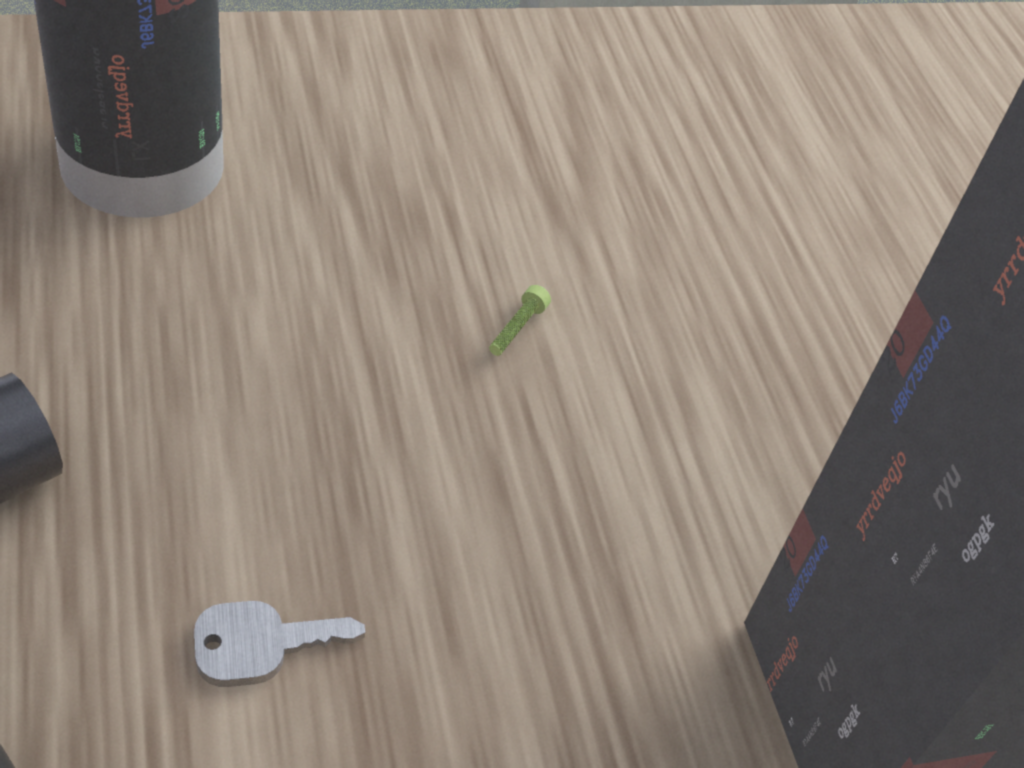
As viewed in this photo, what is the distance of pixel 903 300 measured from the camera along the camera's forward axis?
40.8cm

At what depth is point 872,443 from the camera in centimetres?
25.8

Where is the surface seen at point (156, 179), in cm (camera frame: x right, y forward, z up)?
(-9.9, 37.8, 5.7)

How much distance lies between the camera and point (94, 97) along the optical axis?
1.165 ft

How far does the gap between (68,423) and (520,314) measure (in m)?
0.12

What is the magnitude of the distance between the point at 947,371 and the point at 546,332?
162 millimetres

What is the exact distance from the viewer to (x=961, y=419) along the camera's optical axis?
0.23 meters

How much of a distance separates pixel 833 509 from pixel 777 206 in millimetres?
174

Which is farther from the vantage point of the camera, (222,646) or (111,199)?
(111,199)

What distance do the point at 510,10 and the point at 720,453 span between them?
0.655ft

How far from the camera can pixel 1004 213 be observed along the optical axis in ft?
0.69

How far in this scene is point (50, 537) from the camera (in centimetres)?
31.5

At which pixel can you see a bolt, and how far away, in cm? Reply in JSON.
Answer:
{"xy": [530, 306], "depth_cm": 37.7}

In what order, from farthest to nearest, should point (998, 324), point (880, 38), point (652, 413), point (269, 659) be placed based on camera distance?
point (880, 38), point (652, 413), point (269, 659), point (998, 324)

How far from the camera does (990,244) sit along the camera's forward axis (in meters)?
0.22

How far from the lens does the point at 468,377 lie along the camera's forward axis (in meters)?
0.36

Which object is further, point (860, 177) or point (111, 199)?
point (860, 177)

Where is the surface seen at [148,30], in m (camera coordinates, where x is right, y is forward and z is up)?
(-0.091, 0.341, 0.089)
